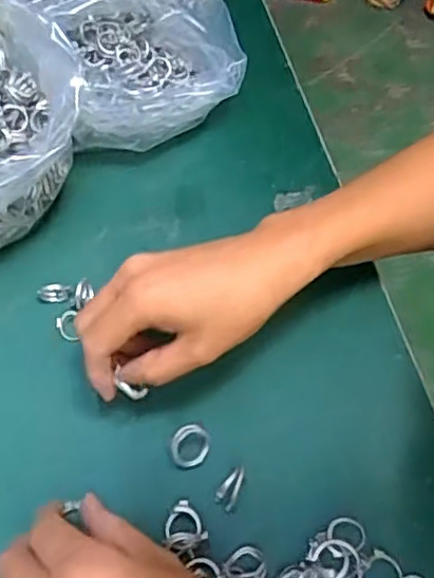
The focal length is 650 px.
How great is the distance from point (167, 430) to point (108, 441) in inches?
1.33

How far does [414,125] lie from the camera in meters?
1.52

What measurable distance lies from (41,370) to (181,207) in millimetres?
143

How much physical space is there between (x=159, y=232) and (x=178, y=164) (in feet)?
0.20

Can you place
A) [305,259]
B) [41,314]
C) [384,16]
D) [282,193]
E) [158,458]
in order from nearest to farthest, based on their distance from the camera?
1. [305,259]
2. [158,458]
3. [41,314]
4. [282,193]
5. [384,16]

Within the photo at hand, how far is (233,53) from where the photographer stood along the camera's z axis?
46.2 centimetres

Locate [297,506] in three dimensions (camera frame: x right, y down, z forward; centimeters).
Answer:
(4.4, 11.7, 36.2)

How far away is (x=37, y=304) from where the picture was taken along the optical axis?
0.42 meters

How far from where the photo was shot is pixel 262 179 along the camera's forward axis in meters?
0.46

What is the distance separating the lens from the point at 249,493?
0.37 m

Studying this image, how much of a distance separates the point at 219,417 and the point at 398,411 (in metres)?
0.11

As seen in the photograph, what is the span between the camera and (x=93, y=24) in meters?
0.48

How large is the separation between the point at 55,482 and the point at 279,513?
4.85 inches

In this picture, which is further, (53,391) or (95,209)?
(95,209)

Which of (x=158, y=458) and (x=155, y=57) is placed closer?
(x=158, y=458)

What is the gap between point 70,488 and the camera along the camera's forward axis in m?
0.37

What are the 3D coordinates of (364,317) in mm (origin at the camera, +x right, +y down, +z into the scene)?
(96, 18, 420)

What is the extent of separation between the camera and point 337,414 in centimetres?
39.1

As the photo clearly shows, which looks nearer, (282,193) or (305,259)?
(305,259)

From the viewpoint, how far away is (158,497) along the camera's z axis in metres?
0.36

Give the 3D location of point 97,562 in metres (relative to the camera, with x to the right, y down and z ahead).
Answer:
(-0.046, 0.105, 0.265)

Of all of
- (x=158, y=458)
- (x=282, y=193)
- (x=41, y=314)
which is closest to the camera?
(x=158, y=458)

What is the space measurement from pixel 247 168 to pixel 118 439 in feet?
0.68
